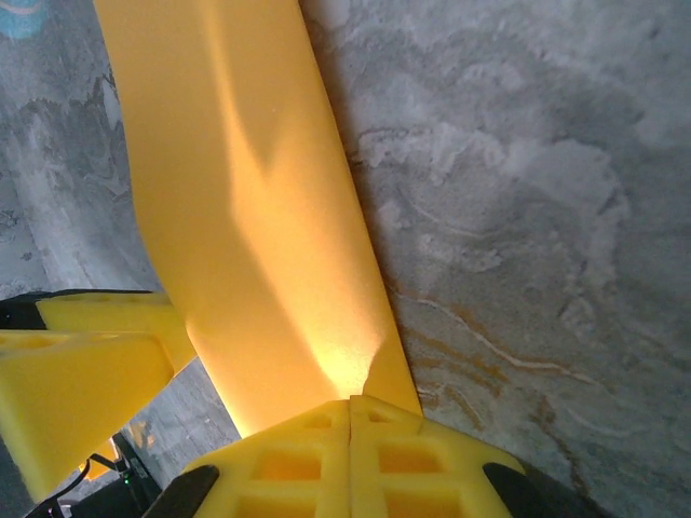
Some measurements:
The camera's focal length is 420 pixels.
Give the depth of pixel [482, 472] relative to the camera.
Around 2.4 inches
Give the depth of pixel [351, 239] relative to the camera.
Around 2.9 inches
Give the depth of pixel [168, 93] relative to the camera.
Around 4.2 inches
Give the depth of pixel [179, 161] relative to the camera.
Around 4.5 inches
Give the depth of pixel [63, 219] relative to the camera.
Around 13.1 inches
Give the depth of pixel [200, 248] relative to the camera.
Around 4.9 inches
